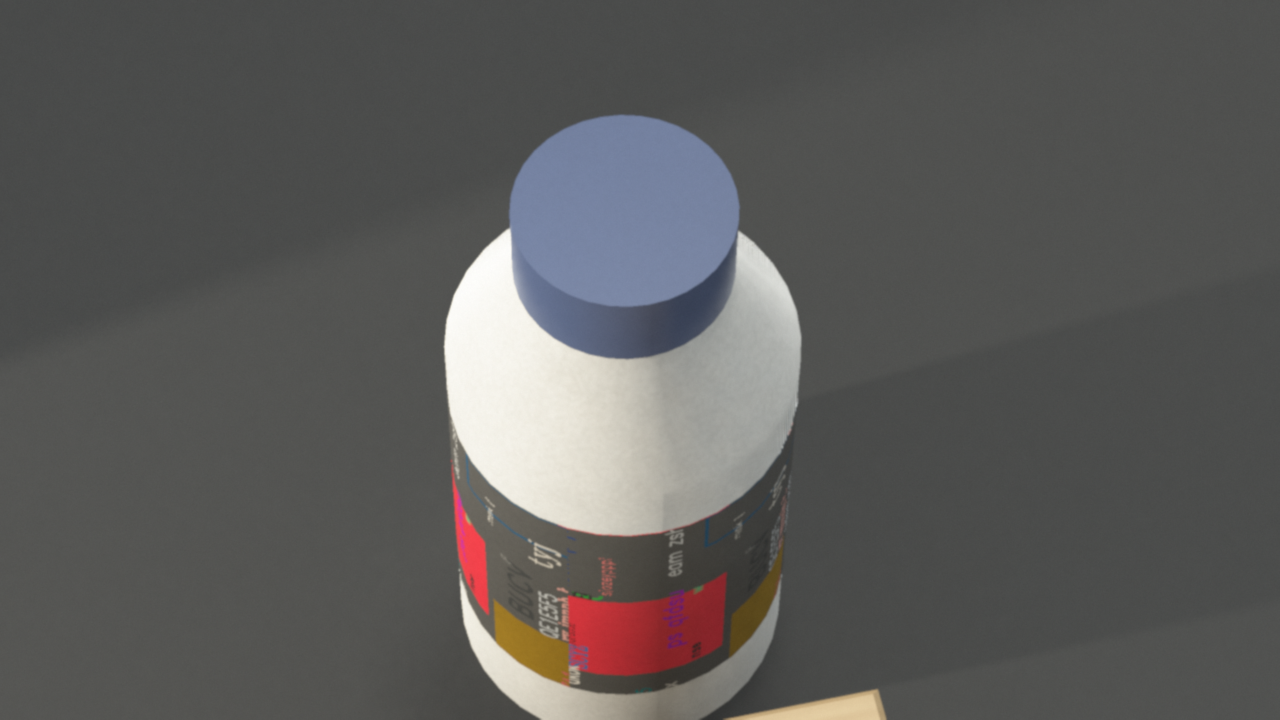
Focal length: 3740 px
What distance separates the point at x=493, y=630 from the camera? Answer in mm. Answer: 556 millimetres
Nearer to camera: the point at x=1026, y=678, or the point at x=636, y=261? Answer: the point at x=636, y=261
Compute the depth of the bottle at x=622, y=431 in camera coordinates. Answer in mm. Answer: 498 millimetres
